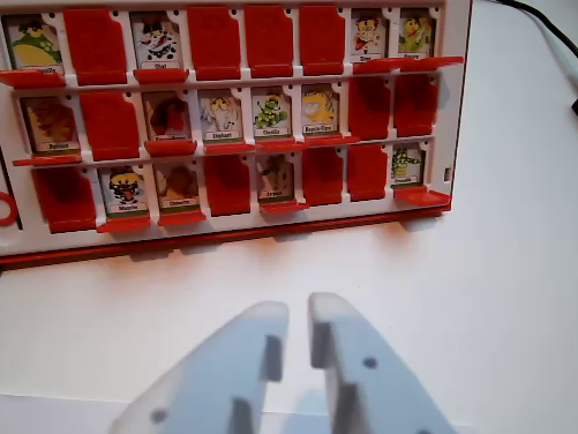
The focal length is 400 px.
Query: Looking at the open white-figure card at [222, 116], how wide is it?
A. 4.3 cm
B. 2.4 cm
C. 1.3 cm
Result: B. 2.4 cm
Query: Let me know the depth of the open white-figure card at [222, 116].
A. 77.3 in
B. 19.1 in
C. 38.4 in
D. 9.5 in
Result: D. 9.5 in
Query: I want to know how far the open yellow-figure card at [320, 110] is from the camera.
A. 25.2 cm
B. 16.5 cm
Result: A. 25.2 cm
